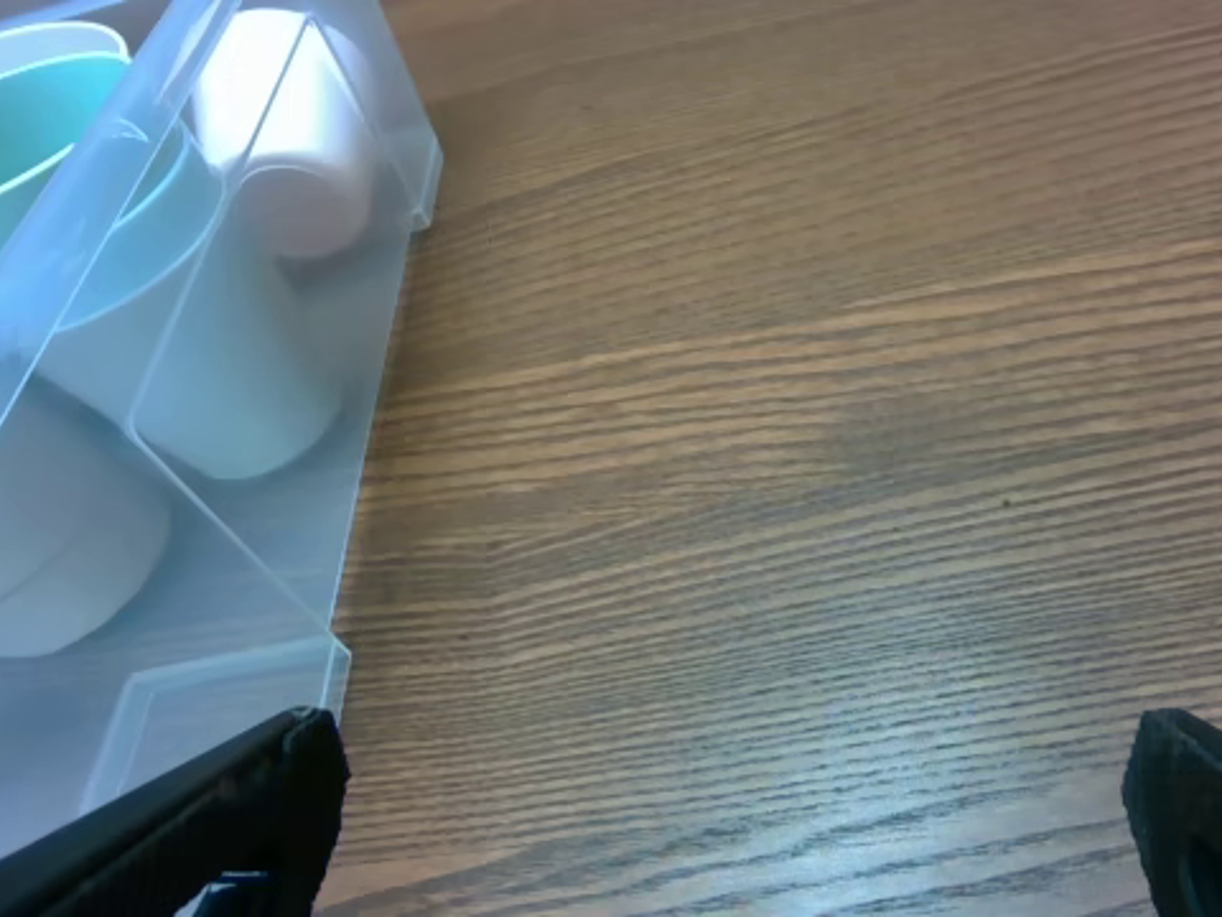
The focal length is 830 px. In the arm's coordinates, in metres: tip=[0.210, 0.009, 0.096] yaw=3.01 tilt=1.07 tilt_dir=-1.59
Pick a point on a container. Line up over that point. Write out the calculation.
Container: pixel (151, 368)
Where the gripper would land: (820, 899)
Offset right in the picture: about -0.140 m
Offset up in the picture: about 0.099 m
Picture right, in the arm's axes = (cos(yaw), sin(yaw)) = (cos(3.01), sin(3.01)) = (-0.991, 0.131)
Picture up, in the arm's axes = (-sin(yaw), cos(yaw)) = (-0.131, -0.991)
Move = offset right * picture right + offset up * picture up = -0.140 * (-0.991, 0.131) + 0.099 * (-0.131, -0.991) = (0.126, -0.116) m
New position = tip + move = (0.210, 0.009) + (0.126, -0.116) = (0.336, -0.107) m
Length of the move = sqrt(0.126^2 + (-0.116)^2) = 0.171 m
Lined up before the move (within 0.02 m)? 0.171 >= 0.02, so no
